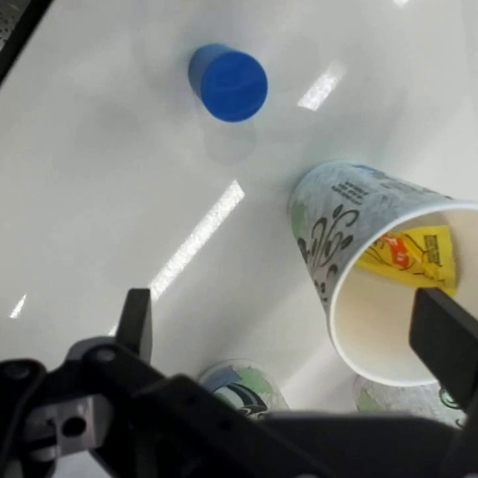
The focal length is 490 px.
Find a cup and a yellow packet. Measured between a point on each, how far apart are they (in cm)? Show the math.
Cup: pixel (330, 226), depth ≈ 22.7 cm
Yellow packet: pixel (423, 255), depth ≈ 25.7 cm
Difference in the image plane ≈ 6.0 cm
Depth difference = 25.7 - 22.7 = 3.0 cm
Straight-line distance = √(difference in the image plane² + depth difference²) = √(6.0² + 3.0²) = 6.7 cm
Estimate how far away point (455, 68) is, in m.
0.27
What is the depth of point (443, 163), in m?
0.30
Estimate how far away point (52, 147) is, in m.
0.27
